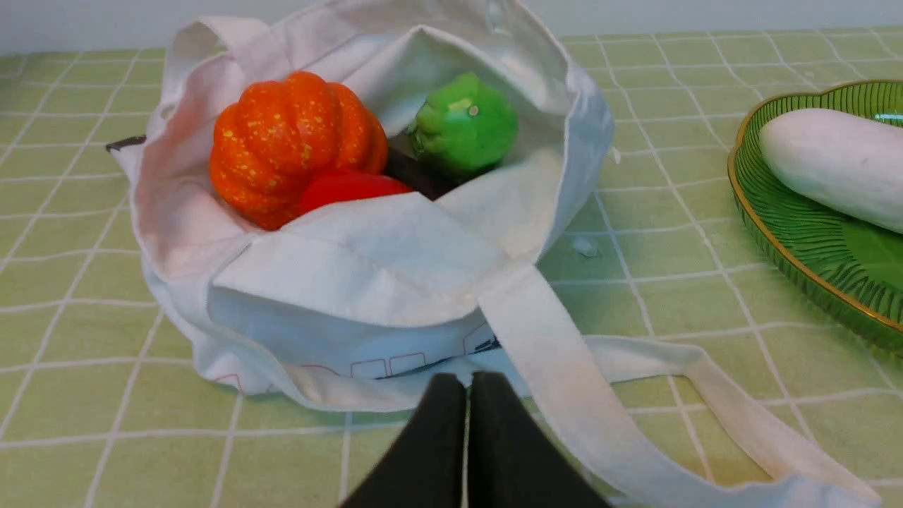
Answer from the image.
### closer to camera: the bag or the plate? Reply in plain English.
The bag is closer.

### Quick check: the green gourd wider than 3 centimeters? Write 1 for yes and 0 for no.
1

